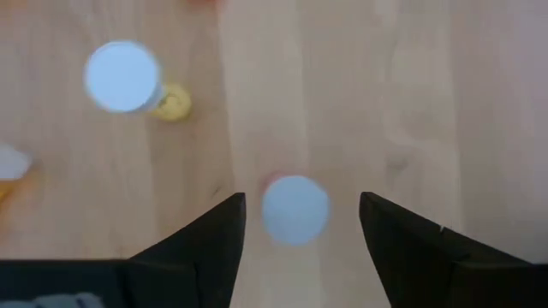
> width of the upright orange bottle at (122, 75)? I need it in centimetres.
Around 2.7cm
